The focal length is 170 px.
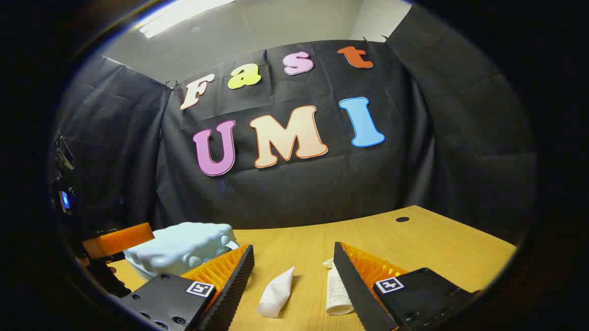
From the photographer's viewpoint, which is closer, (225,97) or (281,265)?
(281,265)

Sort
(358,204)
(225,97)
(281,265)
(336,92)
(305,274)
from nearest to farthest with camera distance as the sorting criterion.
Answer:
1. (305,274)
2. (281,265)
3. (358,204)
4. (336,92)
5. (225,97)

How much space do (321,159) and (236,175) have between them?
0.464m

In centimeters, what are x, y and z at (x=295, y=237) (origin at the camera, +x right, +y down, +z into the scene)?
(0.4, 32.1, 58.8)

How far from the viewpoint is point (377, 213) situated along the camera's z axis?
0.692 m

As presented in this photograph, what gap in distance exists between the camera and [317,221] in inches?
29.34

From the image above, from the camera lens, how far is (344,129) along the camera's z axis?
0.773 m

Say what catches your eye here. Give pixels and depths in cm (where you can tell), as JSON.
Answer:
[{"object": "tabletop", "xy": [426, 237]}, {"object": "white tube", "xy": [276, 293], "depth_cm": 21.5}]

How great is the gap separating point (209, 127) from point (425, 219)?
125.8cm

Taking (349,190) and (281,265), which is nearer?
(281,265)

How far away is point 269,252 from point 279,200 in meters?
0.344

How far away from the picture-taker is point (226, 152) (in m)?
0.877

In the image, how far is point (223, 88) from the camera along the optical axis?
3.159 feet

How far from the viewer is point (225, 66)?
3.301 feet

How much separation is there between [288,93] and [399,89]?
681 mm

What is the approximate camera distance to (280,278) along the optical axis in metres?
0.269

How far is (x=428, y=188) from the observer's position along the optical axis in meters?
0.654

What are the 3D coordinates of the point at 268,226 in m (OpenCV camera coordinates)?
(-0.135, 0.361, 0.791)
